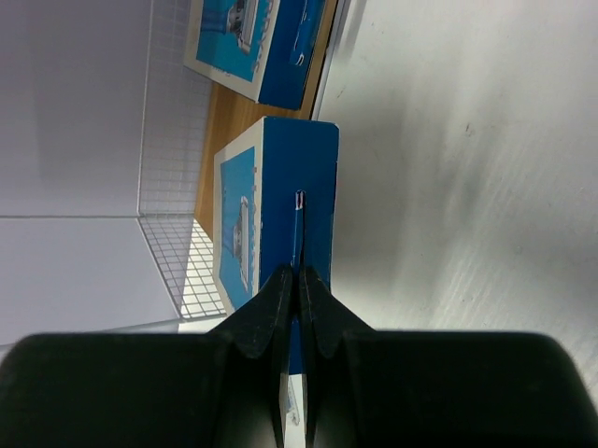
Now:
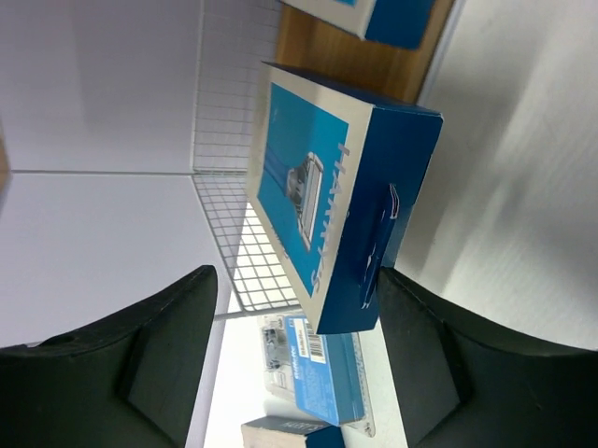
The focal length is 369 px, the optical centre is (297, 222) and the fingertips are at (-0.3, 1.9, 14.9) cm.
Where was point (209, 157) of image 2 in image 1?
[154, 202]
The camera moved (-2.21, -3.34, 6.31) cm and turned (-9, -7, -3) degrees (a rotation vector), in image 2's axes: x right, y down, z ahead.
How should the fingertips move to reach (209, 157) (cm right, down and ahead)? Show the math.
In image 1: (154, 202)
Lens distortion: small
Corrected for the turn = (154, 202) rotated by (9, 7, 3) degrees = (204, 139)
Disparity in y = 139 - 157 = -18 px
Pixels from centre = 139 - 222 = -83 px
Depth = (focal length * move down - pixels from centre * move ahead) / disparity = (369 * (-3.34) - (-83) * 6.31) / (-18) = (-1232.46 - (-523.73)) / (-18) = -708.73 / (-18) = 39.4 cm
Right of the camera = (x - centre x) * depth / focal length = (209 - 297) * 39.4 / 369 = -9.4 cm
Down from the camera = (y - centre y) * depth / focal length = (157 - 222) * 39.4 / 369 = -6.9 cm
From the fingertips = (right, down, depth) - fingertips = (-9.4, -6.9, 39.4) - (-0.3, 1.9, 14.9) = (-9.1, -8.8, 24.5) cm
Between the fingers? no
